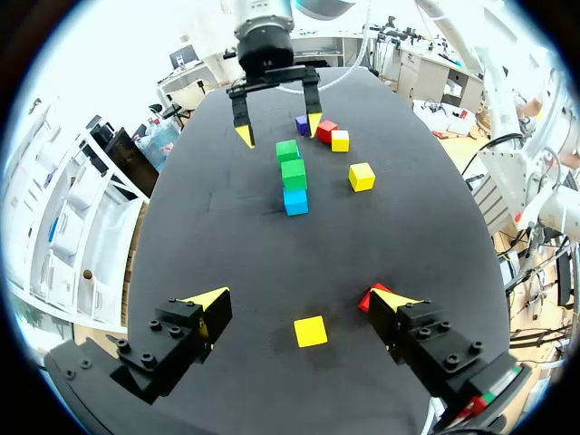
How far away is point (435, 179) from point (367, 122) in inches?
7.80

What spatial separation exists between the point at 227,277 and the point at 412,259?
0.834 ft

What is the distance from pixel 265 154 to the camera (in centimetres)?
35.0

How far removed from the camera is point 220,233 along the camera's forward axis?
27.8cm

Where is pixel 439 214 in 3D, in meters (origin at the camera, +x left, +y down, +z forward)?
(-0.226, -0.013, 0.248)

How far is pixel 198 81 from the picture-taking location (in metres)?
1.247

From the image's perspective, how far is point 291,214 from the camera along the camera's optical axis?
272mm

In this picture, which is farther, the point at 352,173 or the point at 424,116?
the point at 424,116

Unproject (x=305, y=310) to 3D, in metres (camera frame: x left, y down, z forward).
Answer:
(-0.009, 0.106, 0.213)

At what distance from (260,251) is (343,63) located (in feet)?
9.679

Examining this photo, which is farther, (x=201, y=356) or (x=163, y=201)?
(x=163, y=201)

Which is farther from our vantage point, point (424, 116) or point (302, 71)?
point (424, 116)

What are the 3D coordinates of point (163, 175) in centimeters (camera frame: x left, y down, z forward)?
(33.5, -11.6, 37.7)

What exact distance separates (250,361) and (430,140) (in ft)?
1.740

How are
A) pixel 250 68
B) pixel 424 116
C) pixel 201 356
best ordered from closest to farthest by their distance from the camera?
pixel 201 356 → pixel 250 68 → pixel 424 116

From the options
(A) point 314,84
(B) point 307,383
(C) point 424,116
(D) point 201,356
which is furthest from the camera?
(C) point 424,116

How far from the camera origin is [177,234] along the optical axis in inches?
11.31

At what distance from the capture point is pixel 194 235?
0.282 meters

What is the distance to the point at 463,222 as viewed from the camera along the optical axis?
23.4 cm

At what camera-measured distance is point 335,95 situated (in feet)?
1.469

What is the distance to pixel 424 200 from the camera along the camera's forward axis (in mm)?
263

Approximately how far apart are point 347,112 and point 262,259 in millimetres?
385

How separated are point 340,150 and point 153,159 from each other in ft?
6.728
